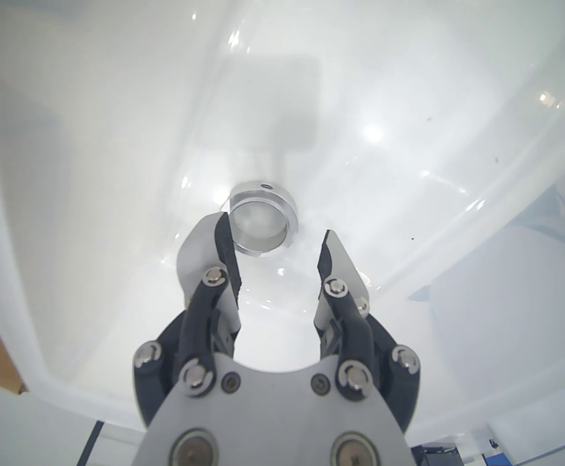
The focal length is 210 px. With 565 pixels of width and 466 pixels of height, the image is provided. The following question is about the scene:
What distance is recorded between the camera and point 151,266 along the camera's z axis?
0.565 feet

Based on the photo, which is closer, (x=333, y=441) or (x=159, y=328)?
(x=333, y=441)

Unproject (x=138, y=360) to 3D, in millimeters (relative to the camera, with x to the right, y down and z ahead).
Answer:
(-45, 41, 66)

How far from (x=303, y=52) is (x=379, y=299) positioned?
18.9 centimetres

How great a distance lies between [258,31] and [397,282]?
19.1 centimetres

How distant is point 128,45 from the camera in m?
0.09

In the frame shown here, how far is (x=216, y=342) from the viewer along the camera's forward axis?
72 mm

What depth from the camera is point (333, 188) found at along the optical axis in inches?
5.16

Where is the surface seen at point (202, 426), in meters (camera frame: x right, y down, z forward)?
(-0.018, 0.047, 0.049)

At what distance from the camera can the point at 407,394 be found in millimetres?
62

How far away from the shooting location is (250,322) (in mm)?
212

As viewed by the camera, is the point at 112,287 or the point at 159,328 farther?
the point at 159,328

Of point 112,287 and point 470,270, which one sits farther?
point 470,270

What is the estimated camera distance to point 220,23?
0.09 metres

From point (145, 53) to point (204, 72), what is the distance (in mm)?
30

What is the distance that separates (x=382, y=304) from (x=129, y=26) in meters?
0.25

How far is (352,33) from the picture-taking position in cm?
8.9
